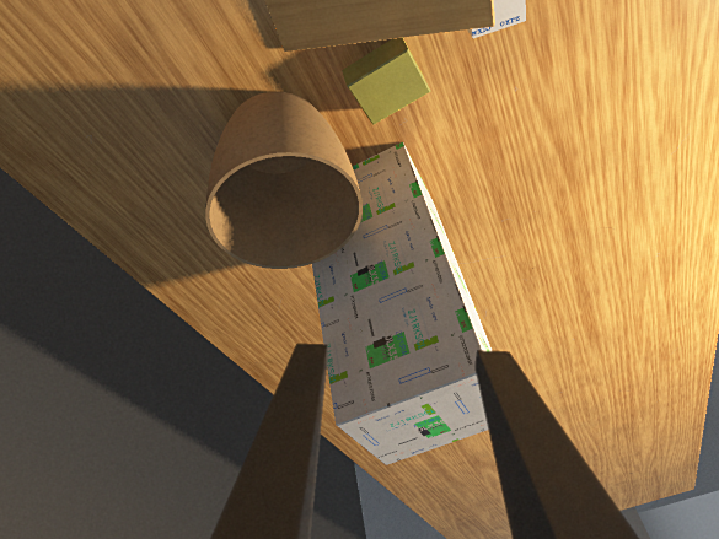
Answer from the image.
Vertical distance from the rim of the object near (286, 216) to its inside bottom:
81 mm
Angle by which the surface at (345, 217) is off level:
88 deg
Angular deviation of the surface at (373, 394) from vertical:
0 deg
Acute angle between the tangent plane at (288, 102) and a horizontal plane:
76 deg
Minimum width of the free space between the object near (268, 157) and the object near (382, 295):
8 mm
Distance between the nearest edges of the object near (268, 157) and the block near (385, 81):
23 mm
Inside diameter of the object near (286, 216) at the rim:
87 mm
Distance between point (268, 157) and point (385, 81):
99 mm
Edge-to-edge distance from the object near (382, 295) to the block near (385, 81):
39 mm
